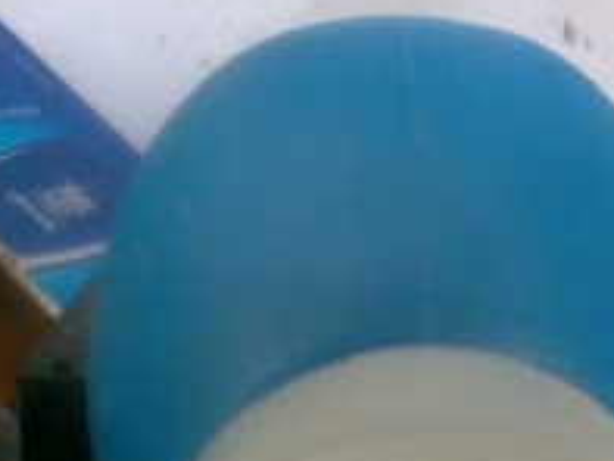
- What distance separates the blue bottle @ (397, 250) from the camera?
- 7.8 centimetres
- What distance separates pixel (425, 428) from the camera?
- 6.0 centimetres
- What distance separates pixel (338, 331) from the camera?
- 7.6 centimetres
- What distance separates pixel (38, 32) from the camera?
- 36.5 centimetres
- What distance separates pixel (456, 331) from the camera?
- 7.6 centimetres
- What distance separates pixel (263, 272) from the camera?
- 7.9 centimetres
